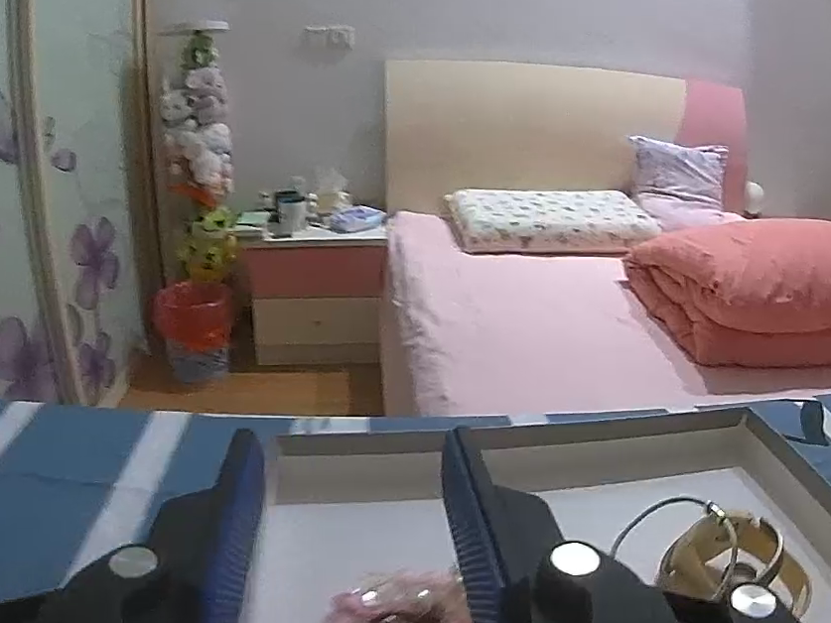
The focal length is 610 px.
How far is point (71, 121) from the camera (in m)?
1.543
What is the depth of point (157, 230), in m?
2.210
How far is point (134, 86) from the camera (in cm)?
200.6
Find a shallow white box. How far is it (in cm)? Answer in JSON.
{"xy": [352, 508], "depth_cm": 33.9}
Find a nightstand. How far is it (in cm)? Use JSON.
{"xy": [314, 280], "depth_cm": 198.0}
